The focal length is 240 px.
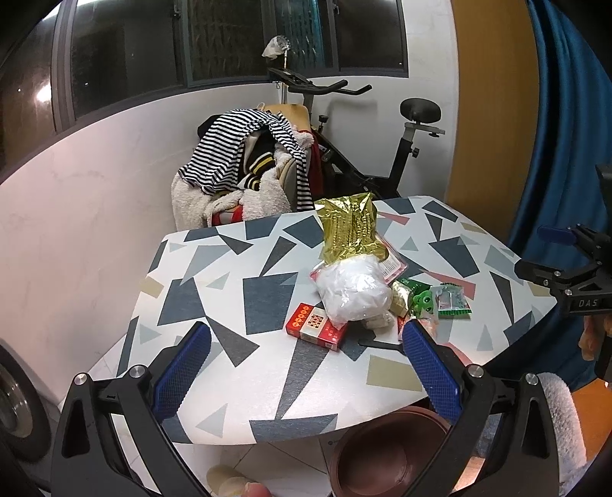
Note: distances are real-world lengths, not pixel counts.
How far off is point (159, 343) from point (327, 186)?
1.15 m

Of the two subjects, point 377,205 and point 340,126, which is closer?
point 377,205

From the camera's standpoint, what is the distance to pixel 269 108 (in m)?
1.00

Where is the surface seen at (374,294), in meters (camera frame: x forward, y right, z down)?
(0.319, 0.099, 0.057)

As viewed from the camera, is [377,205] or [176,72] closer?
[377,205]

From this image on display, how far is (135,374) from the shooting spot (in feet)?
0.20

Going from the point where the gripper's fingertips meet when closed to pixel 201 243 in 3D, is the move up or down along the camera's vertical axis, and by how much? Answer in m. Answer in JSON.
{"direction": "up", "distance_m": 0.066}

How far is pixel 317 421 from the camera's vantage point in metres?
0.26

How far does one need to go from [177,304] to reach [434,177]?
1403 millimetres

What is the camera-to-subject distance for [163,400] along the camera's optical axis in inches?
2.40

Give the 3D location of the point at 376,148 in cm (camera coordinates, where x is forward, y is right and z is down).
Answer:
(130.2, 44.2, -65.5)

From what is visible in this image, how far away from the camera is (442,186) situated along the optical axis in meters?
1.19

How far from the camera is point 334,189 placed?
1303 millimetres

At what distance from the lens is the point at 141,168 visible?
833 millimetres

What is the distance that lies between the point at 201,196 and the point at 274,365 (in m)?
0.82

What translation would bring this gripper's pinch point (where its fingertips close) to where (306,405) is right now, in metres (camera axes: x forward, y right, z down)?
(0.143, 0.003, 0.172)

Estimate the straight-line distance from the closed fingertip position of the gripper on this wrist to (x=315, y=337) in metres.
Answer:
0.23

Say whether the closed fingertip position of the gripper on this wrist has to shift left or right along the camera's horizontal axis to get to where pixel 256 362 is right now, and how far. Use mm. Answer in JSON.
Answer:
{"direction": "left", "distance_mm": 75}

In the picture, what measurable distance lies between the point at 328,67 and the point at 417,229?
4.772 feet

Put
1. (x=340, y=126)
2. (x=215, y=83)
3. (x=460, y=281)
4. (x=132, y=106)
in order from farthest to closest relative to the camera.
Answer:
(x=340, y=126)
(x=215, y=83)
(x=132, y=106)
(x=460, y=281)

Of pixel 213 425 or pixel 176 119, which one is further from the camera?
pixel 176 119

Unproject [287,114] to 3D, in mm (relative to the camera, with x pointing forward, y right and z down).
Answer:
(980, -79, -666)

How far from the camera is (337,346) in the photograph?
1.104ft

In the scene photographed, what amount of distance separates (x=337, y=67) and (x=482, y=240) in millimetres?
1419

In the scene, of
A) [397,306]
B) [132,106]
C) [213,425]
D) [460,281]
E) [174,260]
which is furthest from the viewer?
[132,106]

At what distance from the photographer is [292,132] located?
0.90m

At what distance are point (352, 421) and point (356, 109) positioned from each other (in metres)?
1.50
